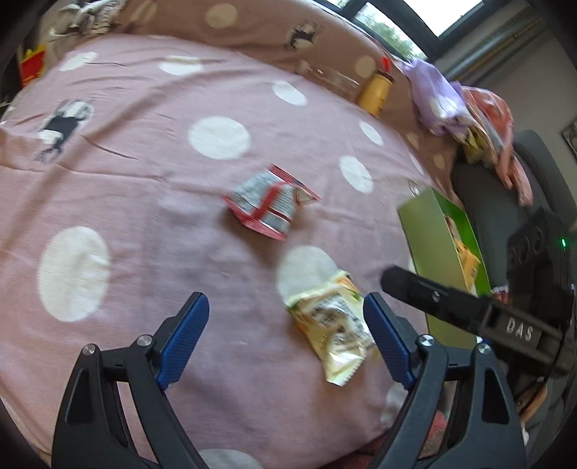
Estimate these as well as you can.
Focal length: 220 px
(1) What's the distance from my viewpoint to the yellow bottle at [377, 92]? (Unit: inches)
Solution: Around 18.5in
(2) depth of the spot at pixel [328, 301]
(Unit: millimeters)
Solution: Around 156mm
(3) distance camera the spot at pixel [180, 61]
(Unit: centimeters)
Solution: Around 23.2cm
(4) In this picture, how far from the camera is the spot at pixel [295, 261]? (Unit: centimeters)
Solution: Around 19.3cm
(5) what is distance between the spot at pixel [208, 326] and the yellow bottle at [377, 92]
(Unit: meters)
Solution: Around 0.632m
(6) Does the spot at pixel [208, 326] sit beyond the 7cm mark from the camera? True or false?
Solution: True
